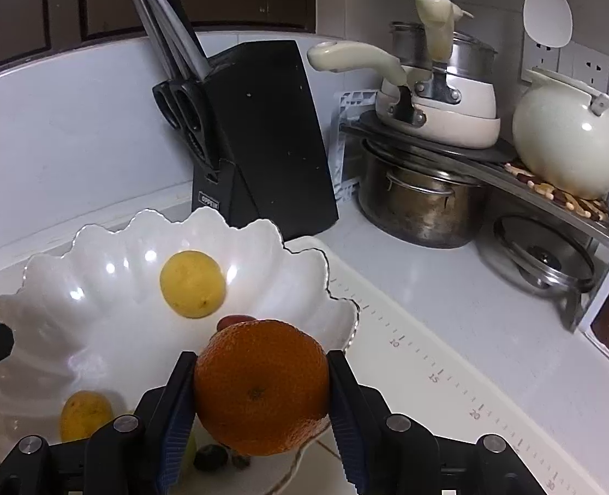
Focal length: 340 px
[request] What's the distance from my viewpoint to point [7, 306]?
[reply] 19.3 centimeters or so.
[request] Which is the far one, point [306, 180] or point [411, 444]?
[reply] It's point [306, 180].
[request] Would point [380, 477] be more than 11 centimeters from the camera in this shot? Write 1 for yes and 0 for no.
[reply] 0
